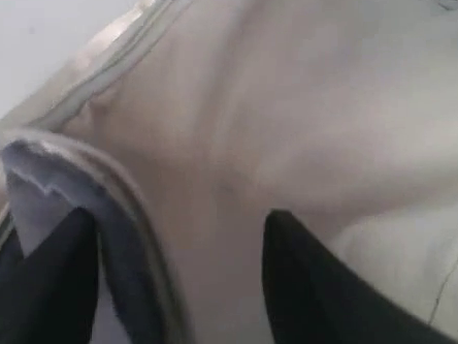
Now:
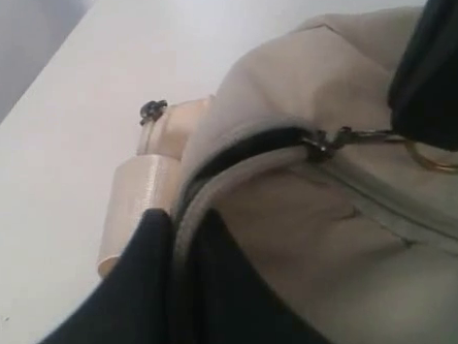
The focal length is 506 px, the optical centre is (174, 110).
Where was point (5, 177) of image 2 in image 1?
out of view
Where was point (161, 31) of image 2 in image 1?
out of view
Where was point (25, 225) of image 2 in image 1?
out of view
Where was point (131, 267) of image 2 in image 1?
on the gripper
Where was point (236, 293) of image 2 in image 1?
on the gripper
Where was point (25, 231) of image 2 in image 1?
out of view
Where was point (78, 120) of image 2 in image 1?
out of view
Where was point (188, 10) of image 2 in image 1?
out of view
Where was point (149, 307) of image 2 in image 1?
on the gripper
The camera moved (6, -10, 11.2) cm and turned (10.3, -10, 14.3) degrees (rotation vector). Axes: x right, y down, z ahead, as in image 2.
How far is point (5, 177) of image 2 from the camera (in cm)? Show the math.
Same point in image 1: out of view, so can't triangulate
Depth by eye ~ 50.5 cm
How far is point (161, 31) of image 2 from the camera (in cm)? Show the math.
Same point in image 1: out of view, so can't triangulate
Depth by eye ~ 59.8 cm
